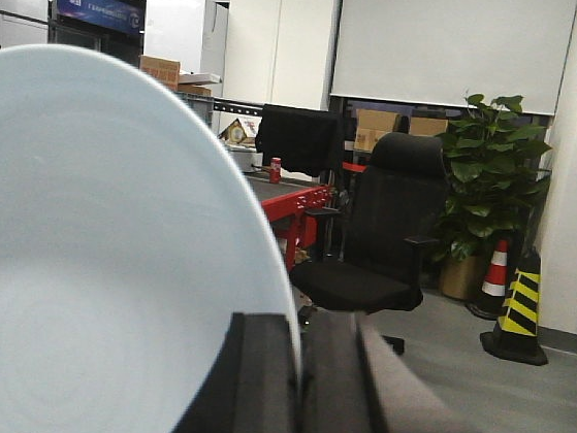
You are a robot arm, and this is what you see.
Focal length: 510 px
Please report the distance between the lens and the surface at column 522, row 346. No need to be exact.

about 2.6 meters

How much distance separates the camera from the surface at column 498, row 308? No need to be exact.

about 3.0 meters

Range to the surface at column 557, row 356? No need to be exact.

about 2.6 meters

what's the real distance the surface at column 557, row 356 to the surface at column 554, row 154
No need to be exact.

about 1.1 meters

How far is the surface at column 554, row 154 from where the picture was taken? No need to be exact.

about 2.9 meters

Camera distance of the surface at column 351, row 266? No need to be exact.

about 2.4 meters

What depth does the camera see the surface at column 380, row 203 at? No need to be exact.

about 2.4 meters

